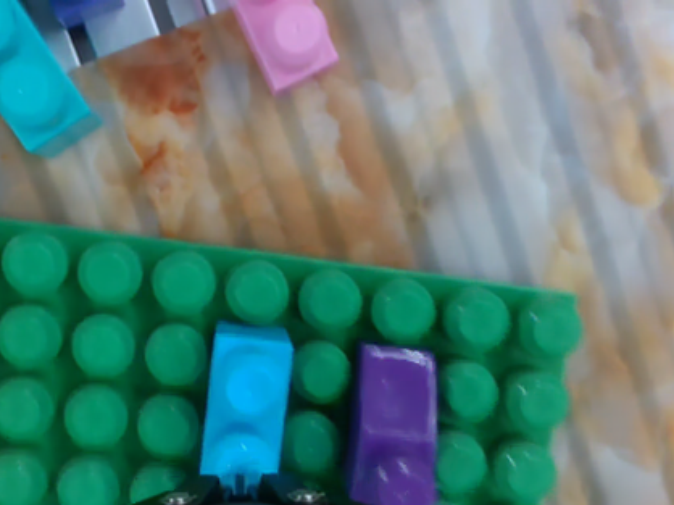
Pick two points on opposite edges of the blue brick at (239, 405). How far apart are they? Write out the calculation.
Real size ≈ 3.2 cm
Opposite edges: (207, 402), (285, 411)
Apparent size = √((285 − 207)² + (411 − 402)²) = 79 px
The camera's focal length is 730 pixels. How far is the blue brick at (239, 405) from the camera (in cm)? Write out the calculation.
Distance = focal length × real size / apparent size = 730 × 3.2 / 79 = 29.6 cm
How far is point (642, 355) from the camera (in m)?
0.36
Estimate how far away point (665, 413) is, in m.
0.37
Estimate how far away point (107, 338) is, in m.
0.31
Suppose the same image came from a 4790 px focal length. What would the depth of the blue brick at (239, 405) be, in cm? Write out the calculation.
Distance = focal length × real size / apparent size = 4790 × 3.2 / 79 = 194.0 cm
